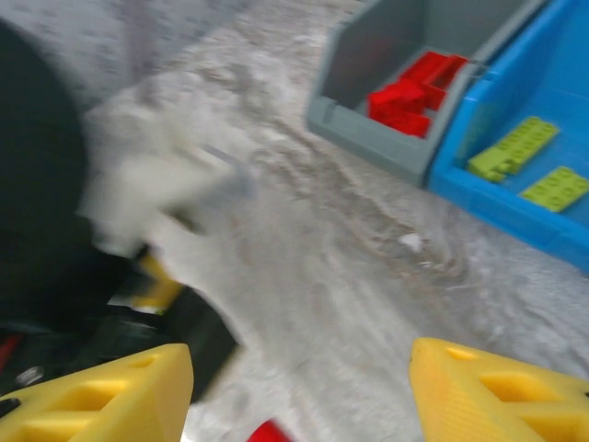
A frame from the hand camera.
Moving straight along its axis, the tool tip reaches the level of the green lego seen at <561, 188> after 23.6 centimetres.
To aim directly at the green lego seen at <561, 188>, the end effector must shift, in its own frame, down.
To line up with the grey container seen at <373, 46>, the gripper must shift right.
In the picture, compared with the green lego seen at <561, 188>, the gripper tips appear lower.
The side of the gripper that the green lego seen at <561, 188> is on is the right.
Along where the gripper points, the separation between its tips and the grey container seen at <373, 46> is 39.2 centimetres.
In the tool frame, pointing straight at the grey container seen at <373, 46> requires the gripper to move up.
